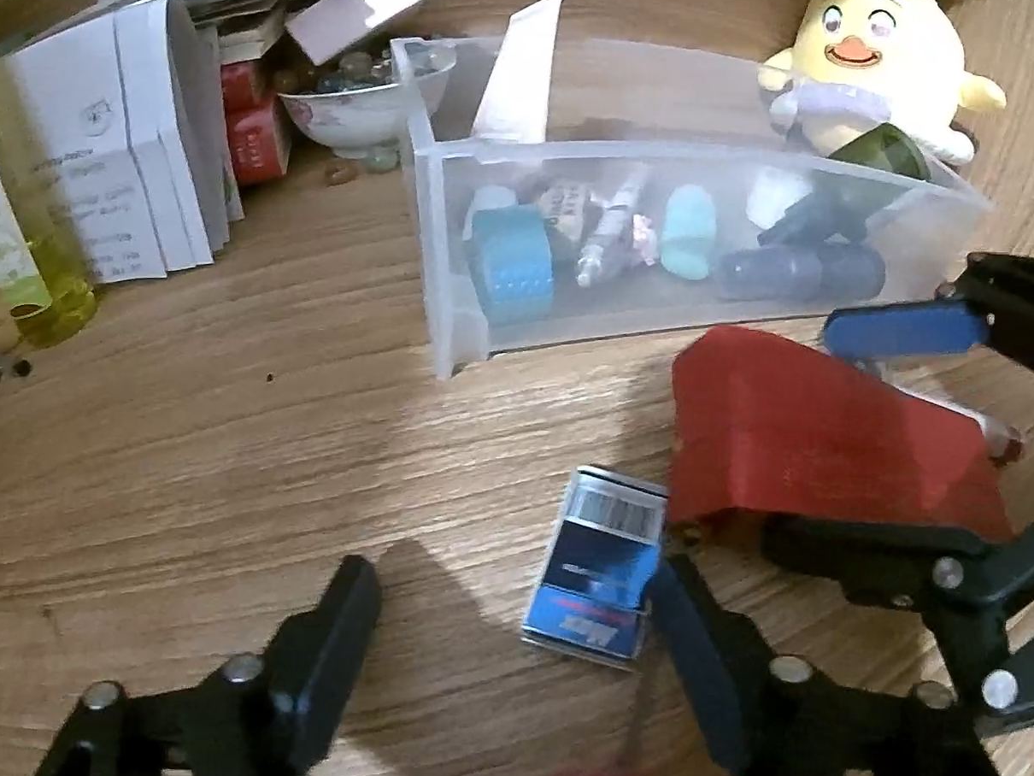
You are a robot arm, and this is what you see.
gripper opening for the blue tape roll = 24 mm.
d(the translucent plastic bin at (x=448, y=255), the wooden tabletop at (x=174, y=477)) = 110 mm.
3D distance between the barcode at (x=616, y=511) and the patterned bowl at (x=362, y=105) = 234 mm.
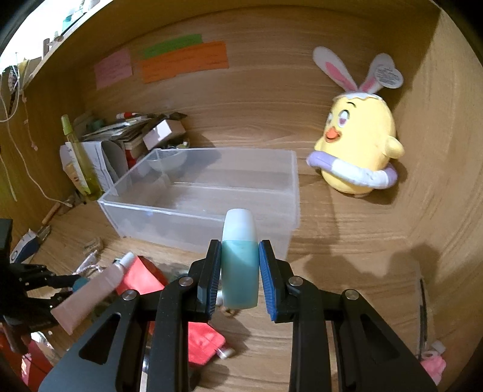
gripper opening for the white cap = 22 mm.
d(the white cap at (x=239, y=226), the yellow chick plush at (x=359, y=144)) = 216 mm.
